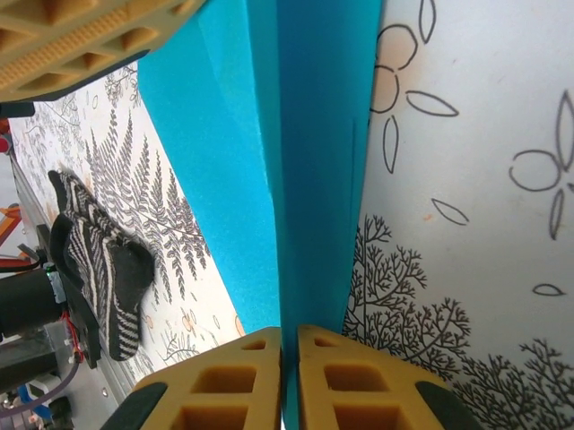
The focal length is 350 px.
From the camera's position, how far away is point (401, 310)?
0.078 metres

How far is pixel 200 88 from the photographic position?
0.111 m

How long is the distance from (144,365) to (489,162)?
253 mm

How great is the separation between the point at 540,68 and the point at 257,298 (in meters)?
0.095

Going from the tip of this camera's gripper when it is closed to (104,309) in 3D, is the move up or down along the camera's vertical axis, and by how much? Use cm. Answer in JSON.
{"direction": "down", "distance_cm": 3.0}

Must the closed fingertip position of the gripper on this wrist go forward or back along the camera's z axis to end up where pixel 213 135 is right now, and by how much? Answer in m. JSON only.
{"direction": "forward", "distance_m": 0.019}

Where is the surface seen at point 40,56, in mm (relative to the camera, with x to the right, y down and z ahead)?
(-46, -30, 66)

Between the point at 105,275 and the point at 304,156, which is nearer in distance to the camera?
the point at 304,156

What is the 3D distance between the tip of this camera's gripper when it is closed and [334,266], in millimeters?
26

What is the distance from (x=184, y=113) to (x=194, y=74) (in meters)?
0.015

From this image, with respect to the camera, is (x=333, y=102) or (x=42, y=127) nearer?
(x=333, y=102)

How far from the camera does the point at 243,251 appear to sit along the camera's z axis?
117 mm

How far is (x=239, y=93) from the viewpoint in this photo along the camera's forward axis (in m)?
0.095

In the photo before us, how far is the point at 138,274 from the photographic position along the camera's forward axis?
0.181 metres

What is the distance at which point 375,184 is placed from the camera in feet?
0.248

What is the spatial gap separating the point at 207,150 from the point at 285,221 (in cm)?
4.9

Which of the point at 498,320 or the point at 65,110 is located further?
the point at 65,110

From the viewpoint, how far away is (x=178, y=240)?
156 mm

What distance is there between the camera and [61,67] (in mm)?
73

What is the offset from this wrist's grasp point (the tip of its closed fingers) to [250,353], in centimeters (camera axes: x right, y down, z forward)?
(-0.8, -0.5, -1.9)

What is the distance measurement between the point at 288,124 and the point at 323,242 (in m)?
0.028

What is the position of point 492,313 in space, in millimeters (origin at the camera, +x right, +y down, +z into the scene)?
(37, 18, 63)

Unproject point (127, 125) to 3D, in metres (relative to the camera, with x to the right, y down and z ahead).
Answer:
(-0.078, -0.043, 0.171)

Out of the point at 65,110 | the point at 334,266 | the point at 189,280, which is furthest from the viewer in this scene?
the point at 65,110

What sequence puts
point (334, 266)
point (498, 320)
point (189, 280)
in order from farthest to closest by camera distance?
point (189, 280) > point (334, 266) > point (498, 320)

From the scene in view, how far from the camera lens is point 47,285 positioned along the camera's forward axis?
0.376 m

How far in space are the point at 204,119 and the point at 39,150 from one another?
33.8 cm
